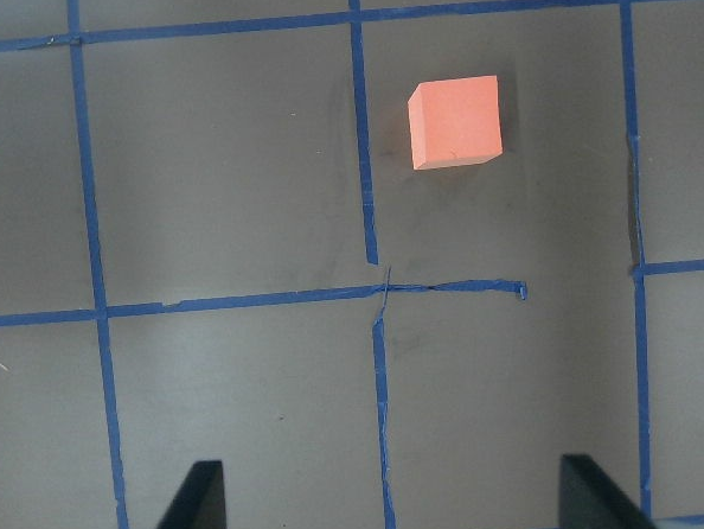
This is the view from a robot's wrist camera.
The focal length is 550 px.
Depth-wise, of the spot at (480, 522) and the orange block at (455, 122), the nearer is the orange block at (455, 122).
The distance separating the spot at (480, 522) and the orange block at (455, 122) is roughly 357 mm.
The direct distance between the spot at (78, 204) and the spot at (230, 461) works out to 266 mm.
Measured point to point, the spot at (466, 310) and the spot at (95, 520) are 388 mm apart.
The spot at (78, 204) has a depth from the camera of 481 mm.
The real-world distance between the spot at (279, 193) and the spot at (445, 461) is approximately 285 mm.
